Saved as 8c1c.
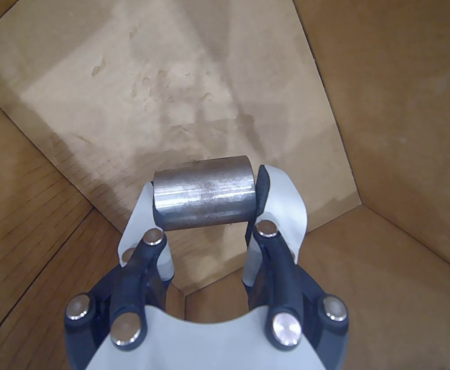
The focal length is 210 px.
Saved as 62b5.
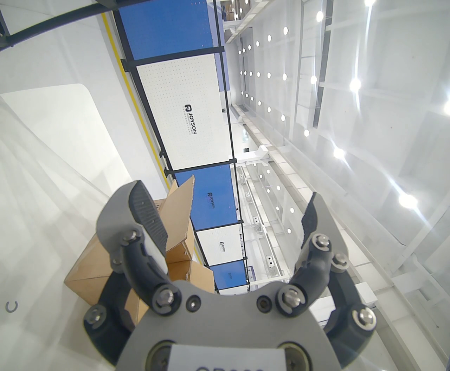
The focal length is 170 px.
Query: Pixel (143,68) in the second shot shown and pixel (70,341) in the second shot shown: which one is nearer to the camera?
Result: Pixel (70,341) in the second shot shown.
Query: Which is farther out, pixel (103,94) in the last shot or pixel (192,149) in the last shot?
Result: Pixel (192,149) in the last shot.
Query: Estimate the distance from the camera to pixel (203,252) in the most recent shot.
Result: 4.169 m.
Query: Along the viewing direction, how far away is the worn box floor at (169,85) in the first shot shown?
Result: 0.153 m.
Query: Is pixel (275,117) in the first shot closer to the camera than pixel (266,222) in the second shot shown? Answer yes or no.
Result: Yes.
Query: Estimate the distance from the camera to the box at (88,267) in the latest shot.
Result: 0.308 m.
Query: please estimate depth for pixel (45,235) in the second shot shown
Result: 0.289 m.
